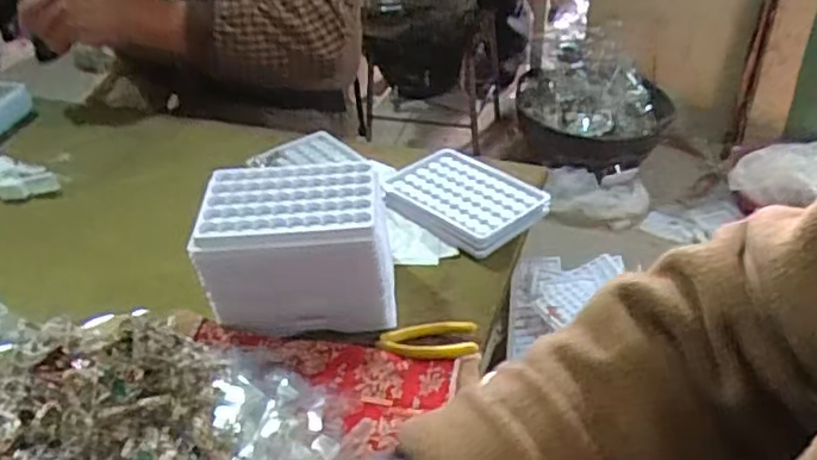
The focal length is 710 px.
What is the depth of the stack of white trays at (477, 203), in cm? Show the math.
Edge pixels: (398, 171), (525, 231)
Physical size ≈ 12.8 cm
Size in pixels = sqrt((525 - 398)^2 + (231 - 171)^2) = 140 px
Distance = focal length * physical size / size in pixels = 710 * 12.8 / 140 = 64.9 cm
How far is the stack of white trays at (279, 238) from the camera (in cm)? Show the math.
Edge pixels: (187, 248), (390, 248)
Physical size ≈ 15.1 cm
Size in pixels = 390 - 187 = 203 px
Distance = focal length * physical size / size in pixels = 710 * 15.1 / 203 = 52.8 cm
